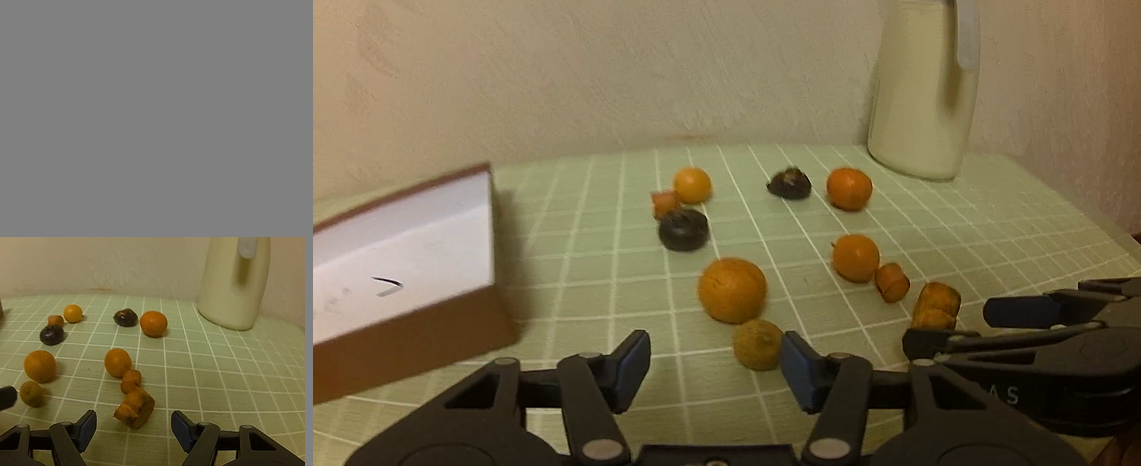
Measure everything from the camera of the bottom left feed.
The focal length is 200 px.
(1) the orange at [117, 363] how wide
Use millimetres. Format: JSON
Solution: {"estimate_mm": 32}
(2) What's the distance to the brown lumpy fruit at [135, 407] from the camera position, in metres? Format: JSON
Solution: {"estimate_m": 0.168}
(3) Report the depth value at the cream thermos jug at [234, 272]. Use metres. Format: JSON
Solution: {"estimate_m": 0.278}
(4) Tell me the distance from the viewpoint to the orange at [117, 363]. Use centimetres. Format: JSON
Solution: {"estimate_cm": 22.3}
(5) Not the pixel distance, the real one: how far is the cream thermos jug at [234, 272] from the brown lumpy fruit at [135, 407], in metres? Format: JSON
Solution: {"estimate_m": 0.282}
